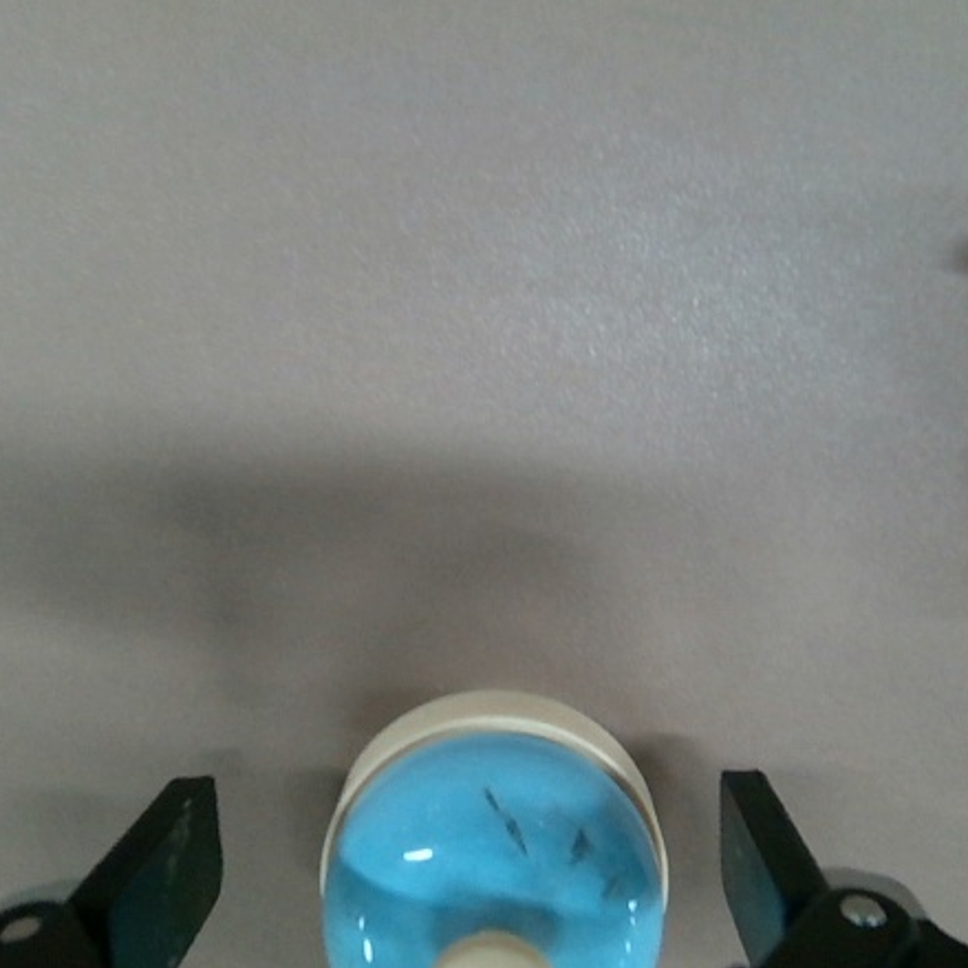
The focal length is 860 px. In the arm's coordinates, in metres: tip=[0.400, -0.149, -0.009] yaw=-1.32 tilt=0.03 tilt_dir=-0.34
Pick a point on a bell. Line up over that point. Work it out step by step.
Bell: pixel (495, 861)
Where the gripper would land: (468, 790)
Error right in the picture ~ 0.005 m
Error up in the picture ~ 0.004 m
Picture right, in the arm's axes = (cos(yaw), sin(yaw)) = (cos(-1.32), sin(-1.32)) = (0.248, -0.969)
Picture up, in the arm's axes = (-sin(yaw), cos(yaw)) = (0.969, 0.248)
Move = error right * picture right + error up * picture up = 0.005 * (0.248, -0.969) + 0.004 * (0.969, 0.248) = (0.005, -0.004) m
New position = tip + move = (0.400, -0.149) + (0.005, -0.004) = (0.405, -0.153) m
Distance to move = sqrt(0.005**2 + (-0.004)**2) = 0.006 m
Lined up already (within 0.02 m)? 0.006 < 0.02, so yes
